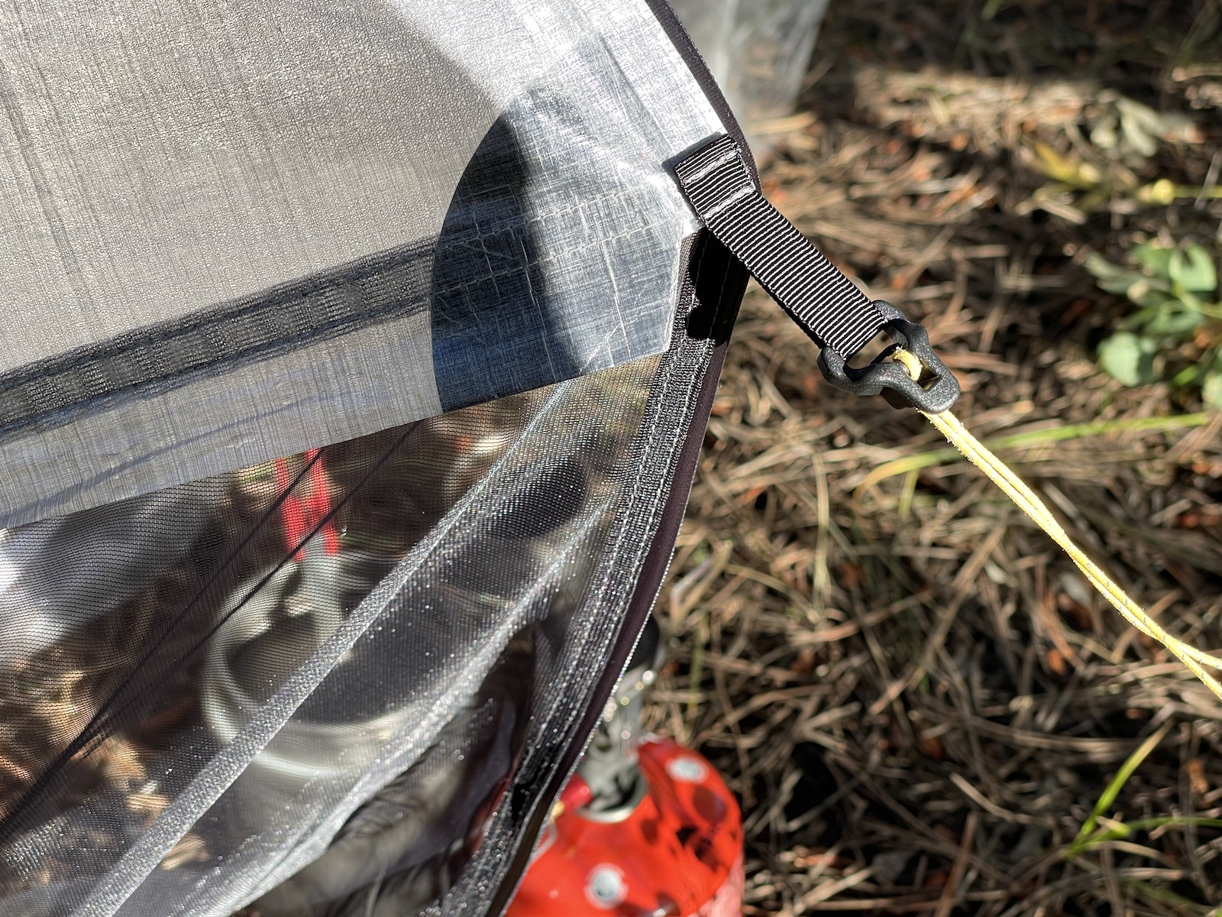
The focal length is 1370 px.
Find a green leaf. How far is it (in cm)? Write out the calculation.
Location: (1118, 784)
Edges: (1071, 849), (1168, 721)
Size in pixels = √((1168 − 1071)² + (849 − 721)²) = 161 px
Actual size ≈ 5.9 cm
Distance from the camera = focal length × actual size ÷ size in pixels = 1370 × 5.9 ÷ 161 = 50.2 cm
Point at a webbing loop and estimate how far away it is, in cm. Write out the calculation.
Location: (809, 284)
Edges: (687, 159), (934, 409)
Size in pixels = √((934 − 687)² + (409 − 159)²) = 351 px
Actual size ≈ 8.2 cm
Distance from the camera = focal length × actual size ÷ size in pixels = 1370 × 8.2 ÷ 351 = 32.0 cm
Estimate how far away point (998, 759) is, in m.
0.531
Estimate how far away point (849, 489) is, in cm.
59.7
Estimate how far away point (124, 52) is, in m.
0.313
